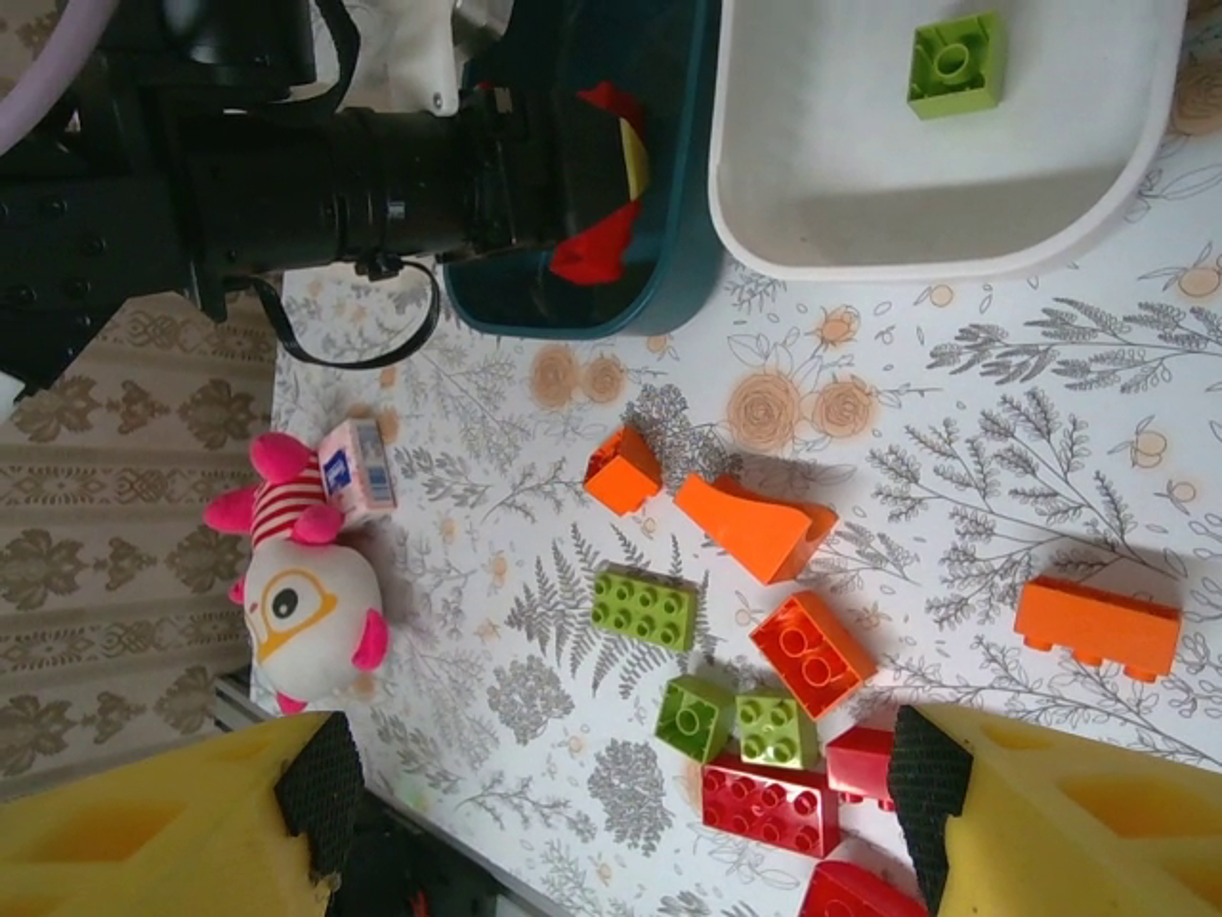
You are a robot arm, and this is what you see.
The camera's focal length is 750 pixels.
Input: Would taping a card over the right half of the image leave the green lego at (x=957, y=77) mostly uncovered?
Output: no
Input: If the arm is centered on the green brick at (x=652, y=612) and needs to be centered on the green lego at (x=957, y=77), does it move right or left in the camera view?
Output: right
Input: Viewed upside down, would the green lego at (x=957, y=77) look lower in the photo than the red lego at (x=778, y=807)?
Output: yes
